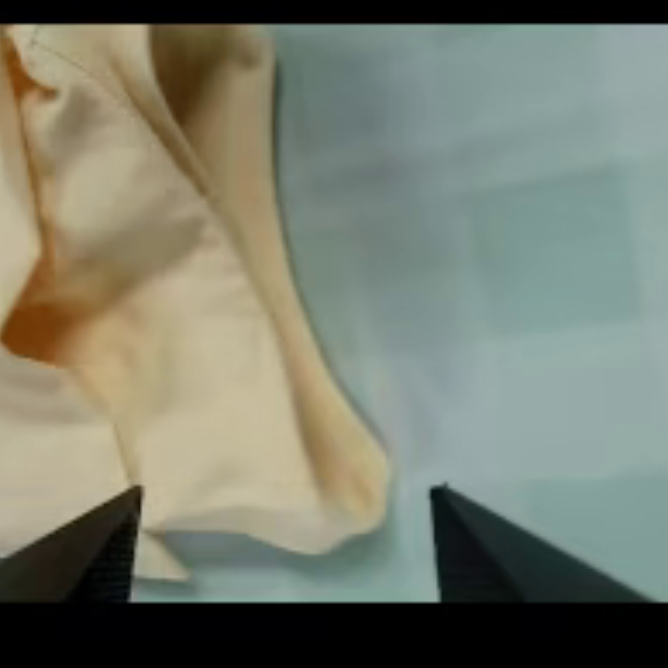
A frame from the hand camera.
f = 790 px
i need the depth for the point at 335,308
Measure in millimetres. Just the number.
239
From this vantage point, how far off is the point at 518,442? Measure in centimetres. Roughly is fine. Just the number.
22
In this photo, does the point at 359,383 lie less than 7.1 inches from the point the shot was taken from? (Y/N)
N
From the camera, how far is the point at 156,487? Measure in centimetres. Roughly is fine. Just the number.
27
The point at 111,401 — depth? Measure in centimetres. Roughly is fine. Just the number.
27
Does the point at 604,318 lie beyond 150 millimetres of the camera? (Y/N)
Y
